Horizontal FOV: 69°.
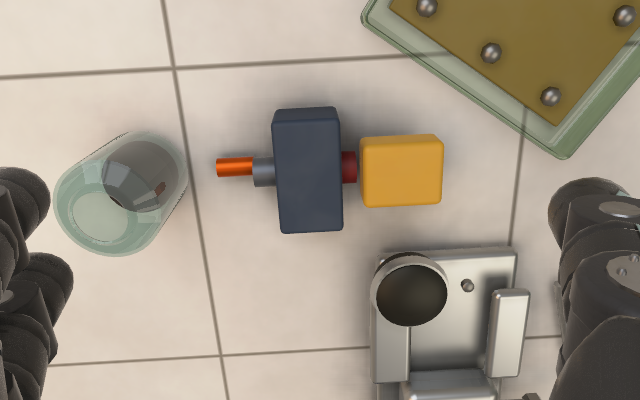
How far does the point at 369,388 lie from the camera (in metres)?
0.49

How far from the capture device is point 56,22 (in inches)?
13.57

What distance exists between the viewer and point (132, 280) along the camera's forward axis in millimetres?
430

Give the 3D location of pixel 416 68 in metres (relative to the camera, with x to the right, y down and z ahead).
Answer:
(0.076, -0.104, 0.364)

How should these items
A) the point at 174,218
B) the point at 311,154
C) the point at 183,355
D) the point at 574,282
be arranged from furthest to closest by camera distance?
the point at 183,355, the point at 174,218, the point at 311,154, the point at 574,282

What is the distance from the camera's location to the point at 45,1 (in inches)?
13.36

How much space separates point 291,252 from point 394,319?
108 millimetres

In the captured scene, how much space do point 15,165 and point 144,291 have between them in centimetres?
15.3

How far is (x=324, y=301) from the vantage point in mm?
444

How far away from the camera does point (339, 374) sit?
1.570 feet

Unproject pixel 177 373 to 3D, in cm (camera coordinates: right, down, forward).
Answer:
(-14.5, 17.7, 47.2)

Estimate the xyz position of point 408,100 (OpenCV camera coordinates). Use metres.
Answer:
(0.071, -0.080, 0.374)

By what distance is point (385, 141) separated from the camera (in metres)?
0.34

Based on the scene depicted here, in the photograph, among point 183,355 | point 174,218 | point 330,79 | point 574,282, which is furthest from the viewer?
point 183,355

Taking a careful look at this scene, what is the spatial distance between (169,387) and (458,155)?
369 millimetres

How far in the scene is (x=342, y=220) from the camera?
359mm

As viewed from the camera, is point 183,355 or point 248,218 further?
point 183,355

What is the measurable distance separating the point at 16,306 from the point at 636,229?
161mm

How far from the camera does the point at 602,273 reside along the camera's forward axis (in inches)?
3.60

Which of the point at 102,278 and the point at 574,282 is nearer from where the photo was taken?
the point at 574,282

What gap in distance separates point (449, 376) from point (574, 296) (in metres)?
0.39

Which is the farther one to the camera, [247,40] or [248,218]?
[248,218]
